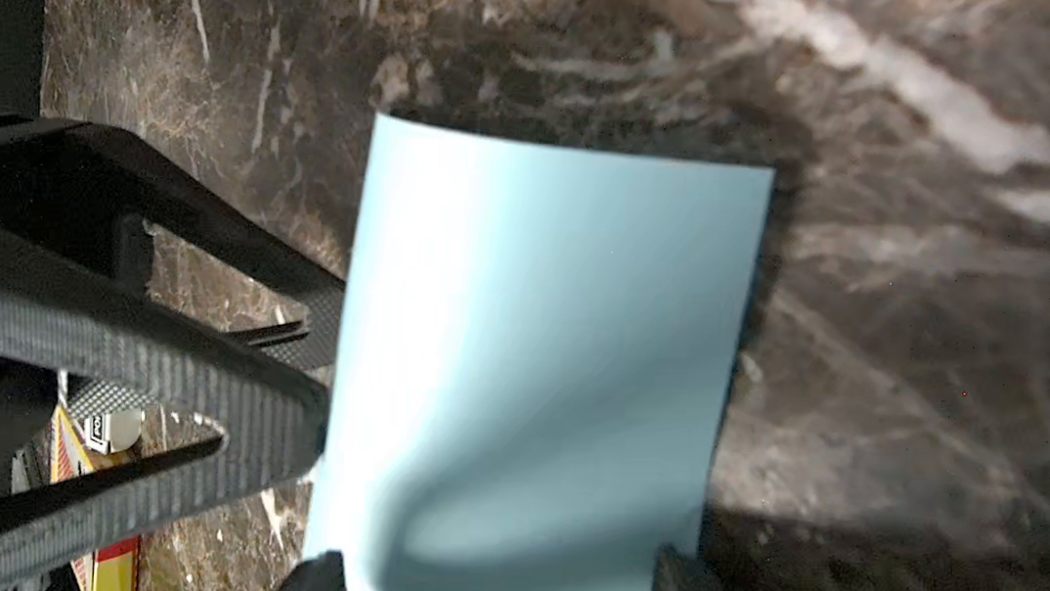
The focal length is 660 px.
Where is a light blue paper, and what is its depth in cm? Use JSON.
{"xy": [639, 243], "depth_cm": 9.2}
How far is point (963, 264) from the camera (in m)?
0.074
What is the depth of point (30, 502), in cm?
10.1
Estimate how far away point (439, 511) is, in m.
0.100
